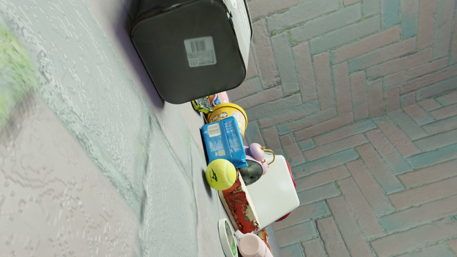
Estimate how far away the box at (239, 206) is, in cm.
83.9
